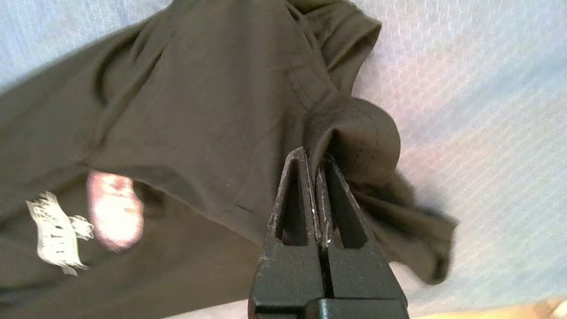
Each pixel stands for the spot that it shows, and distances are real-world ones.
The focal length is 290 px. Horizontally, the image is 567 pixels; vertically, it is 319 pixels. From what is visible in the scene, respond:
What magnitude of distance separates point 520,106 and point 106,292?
1.118 feet

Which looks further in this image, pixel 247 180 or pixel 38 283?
pixel 38 283

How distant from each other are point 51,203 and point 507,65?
0.35 m

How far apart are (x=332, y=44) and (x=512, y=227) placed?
189mm

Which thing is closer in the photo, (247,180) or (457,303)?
(247,180)

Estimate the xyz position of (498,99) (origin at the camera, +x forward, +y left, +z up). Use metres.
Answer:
(0.194, -0.147, 0.042)

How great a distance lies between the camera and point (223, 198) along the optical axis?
6.47 inches

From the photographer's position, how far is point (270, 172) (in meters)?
0.16

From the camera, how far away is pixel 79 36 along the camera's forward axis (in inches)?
8.98

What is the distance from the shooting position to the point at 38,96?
202 millimetres

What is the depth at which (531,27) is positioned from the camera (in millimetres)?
184

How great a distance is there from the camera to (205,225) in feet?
0.69

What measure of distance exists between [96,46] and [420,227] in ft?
0.83

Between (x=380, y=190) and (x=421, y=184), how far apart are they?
0.170 feet

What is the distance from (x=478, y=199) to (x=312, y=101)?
0.495 ft

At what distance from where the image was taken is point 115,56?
192mm

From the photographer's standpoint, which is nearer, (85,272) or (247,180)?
(247,180)

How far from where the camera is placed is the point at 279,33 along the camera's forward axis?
15.9 centimetres

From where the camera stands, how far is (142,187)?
0.21 metres

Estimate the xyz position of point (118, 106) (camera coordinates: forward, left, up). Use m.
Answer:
(0.184, 0.108, 0.035)

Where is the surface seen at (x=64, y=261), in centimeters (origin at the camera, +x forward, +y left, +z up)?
(22.8, 17.9, -8.2)
